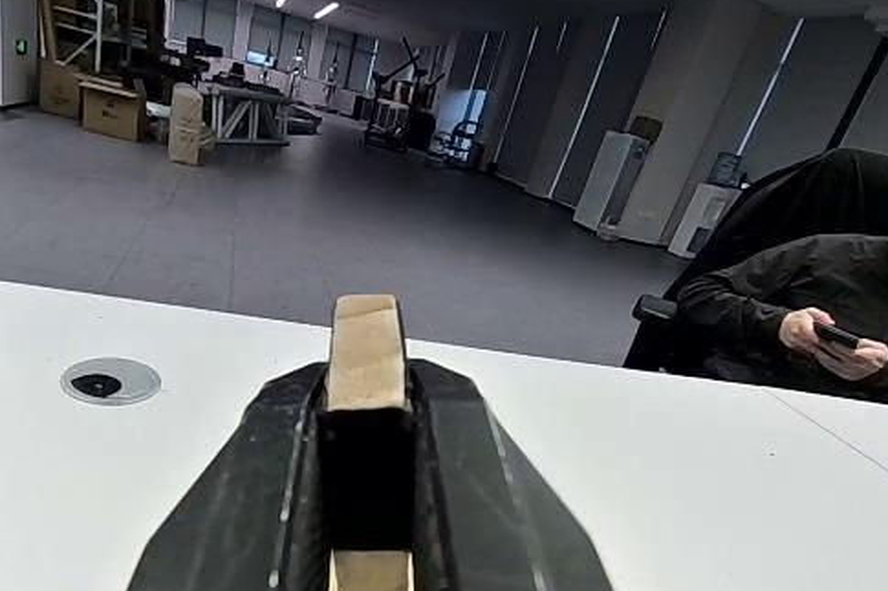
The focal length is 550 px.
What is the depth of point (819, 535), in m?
0.396
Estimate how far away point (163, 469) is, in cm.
30.0
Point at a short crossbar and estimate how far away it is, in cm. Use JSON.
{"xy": [367, 366], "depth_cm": 8.3}
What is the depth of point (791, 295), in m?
1.218
